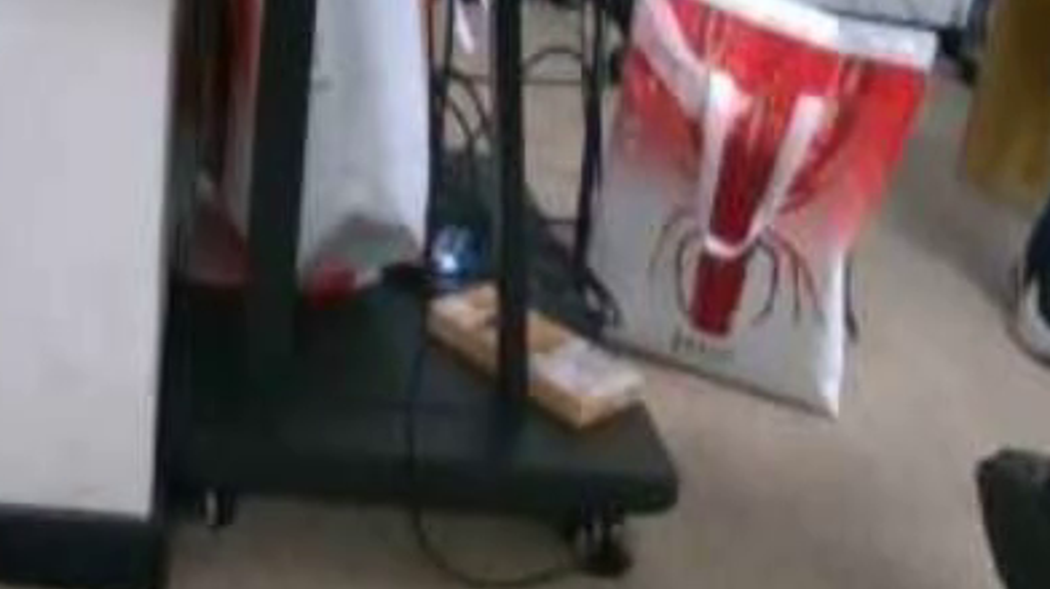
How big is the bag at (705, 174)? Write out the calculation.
Actual size ≈ 26.0 cm
Edge pixels: (609, 148), (870, 219)
Size in the image = √((870 - 609)² + (219 - 148)²) = 270 px
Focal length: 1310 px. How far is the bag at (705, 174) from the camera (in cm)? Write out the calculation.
Depth = focal length × actual size / size in the image = 1310 × 26.0 / 270 = 126.1 cm
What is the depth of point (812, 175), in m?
1.275
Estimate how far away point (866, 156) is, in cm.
126.3
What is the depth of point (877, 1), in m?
2.892
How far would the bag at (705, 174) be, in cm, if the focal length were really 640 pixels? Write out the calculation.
Depth = focal length × actual size / size in the image = 640 × 26.0 / 270 = 61.6 cm
